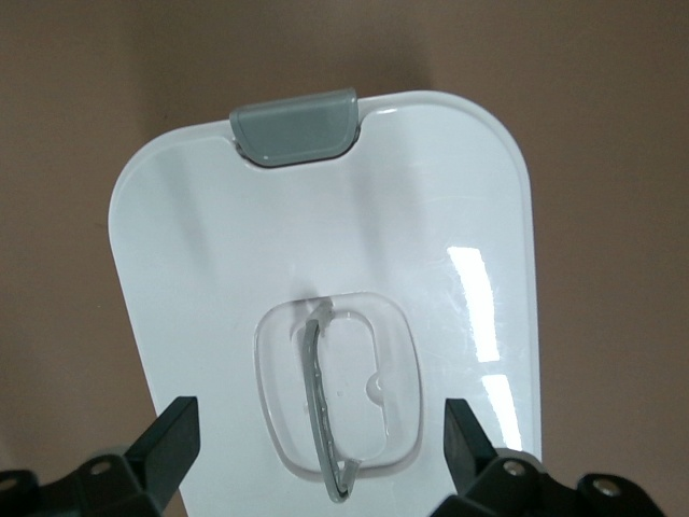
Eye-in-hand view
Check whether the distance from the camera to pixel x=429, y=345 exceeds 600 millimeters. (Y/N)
N.
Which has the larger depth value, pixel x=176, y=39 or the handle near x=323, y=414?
pixel x=176, y=39
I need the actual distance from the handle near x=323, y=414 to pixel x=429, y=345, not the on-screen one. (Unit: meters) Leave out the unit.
0.075
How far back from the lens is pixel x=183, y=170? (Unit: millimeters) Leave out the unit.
219
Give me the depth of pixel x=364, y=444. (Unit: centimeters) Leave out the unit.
25.9
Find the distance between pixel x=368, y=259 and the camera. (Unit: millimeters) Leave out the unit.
228
